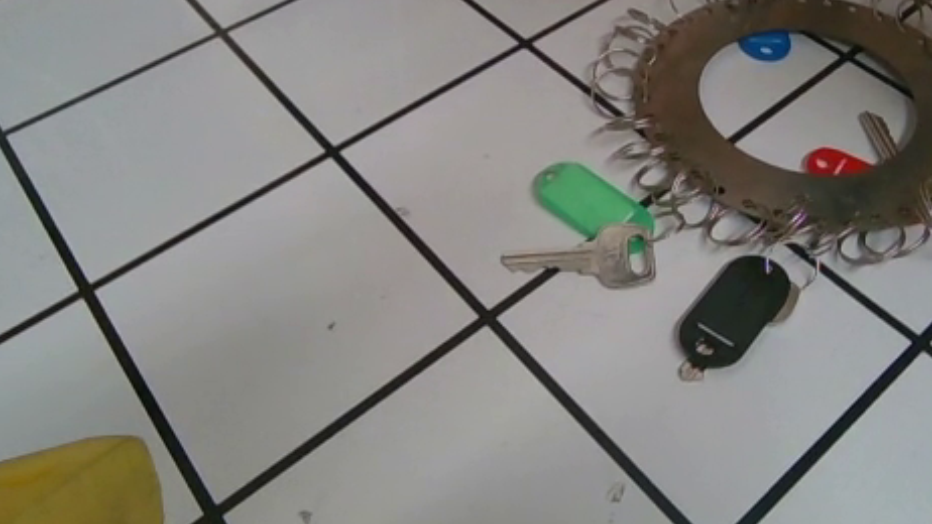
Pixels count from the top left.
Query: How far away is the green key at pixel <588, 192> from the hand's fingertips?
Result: about 20.4 centimeters
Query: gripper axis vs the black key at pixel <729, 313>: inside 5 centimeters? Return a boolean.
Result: false
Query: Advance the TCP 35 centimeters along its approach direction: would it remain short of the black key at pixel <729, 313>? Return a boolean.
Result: false
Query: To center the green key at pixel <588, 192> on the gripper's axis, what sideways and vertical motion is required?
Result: right 1.6 centimeters and down 6.1 centimeters
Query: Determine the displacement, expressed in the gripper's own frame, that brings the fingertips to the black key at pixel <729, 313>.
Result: right 6.0 centimeters, down 8.0 centimeters and forward 14.6 centimeters
